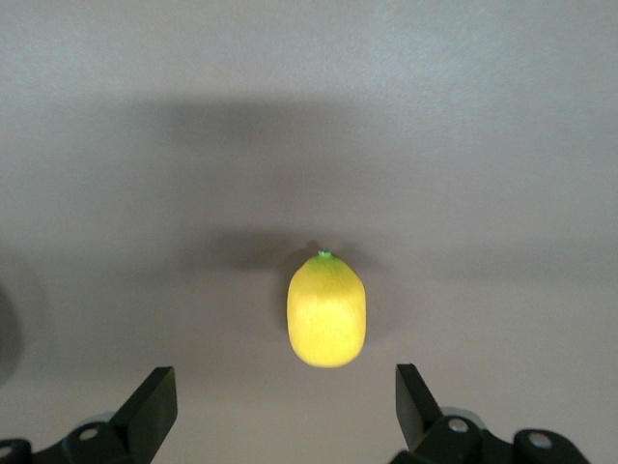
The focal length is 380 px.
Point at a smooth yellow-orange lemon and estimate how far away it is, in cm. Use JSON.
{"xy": [326, 323], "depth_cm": 25.1}
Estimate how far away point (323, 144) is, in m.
0.27
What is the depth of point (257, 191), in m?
0.28
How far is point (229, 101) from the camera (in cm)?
26.1
